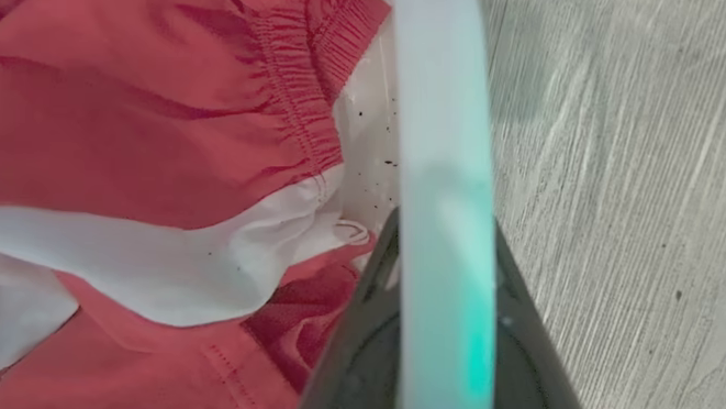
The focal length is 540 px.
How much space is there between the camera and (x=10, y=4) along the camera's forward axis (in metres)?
0.165

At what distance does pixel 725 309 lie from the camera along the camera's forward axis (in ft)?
0.709

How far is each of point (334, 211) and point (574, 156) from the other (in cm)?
9.6

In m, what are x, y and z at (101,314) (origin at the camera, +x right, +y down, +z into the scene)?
(-0.077, 0.032, 0.177)

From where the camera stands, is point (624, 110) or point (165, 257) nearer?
point (165, 257)

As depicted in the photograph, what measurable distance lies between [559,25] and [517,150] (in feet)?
0.167

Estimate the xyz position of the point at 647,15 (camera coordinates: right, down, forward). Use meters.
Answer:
(0.103, -0.068, 0.180)

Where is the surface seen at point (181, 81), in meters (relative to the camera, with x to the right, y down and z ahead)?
(-0.055, -0.037, 0.169)

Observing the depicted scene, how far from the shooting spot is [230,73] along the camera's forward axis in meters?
0.171

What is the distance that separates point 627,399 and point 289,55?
0.682 feet

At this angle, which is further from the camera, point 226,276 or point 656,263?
point 656,263

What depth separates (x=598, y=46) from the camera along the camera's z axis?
18.8cm

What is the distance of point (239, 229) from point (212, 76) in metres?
0.047

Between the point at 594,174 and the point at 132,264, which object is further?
the point at 594,174

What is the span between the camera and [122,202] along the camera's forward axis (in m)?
0.166

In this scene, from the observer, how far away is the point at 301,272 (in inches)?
7.57

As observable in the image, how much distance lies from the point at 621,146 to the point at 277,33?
0.135m

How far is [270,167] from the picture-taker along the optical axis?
181mm

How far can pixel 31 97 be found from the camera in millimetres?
162

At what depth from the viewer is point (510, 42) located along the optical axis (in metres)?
0.196

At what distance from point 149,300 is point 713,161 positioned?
19.9 cm
